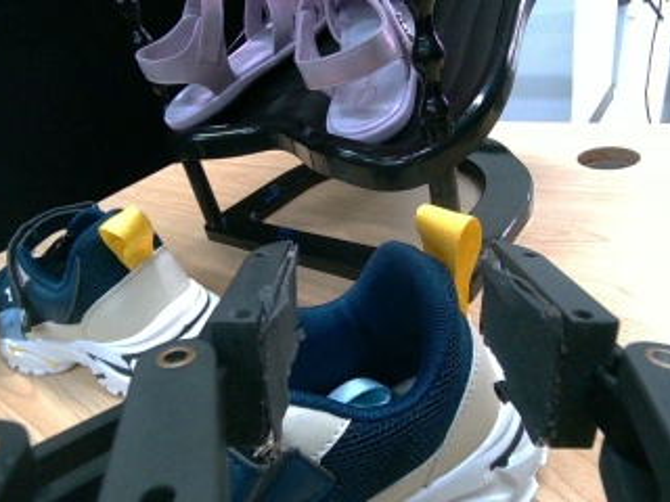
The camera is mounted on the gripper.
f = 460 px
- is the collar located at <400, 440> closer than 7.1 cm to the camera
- No.
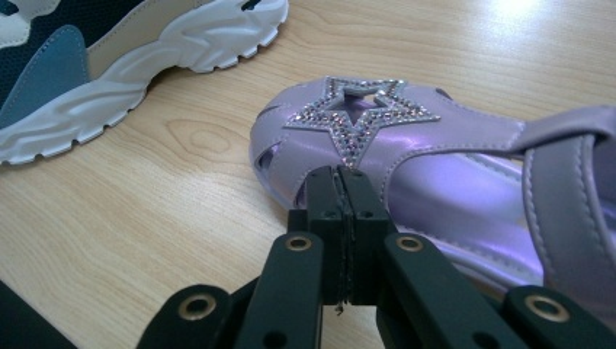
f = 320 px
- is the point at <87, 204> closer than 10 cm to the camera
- No.
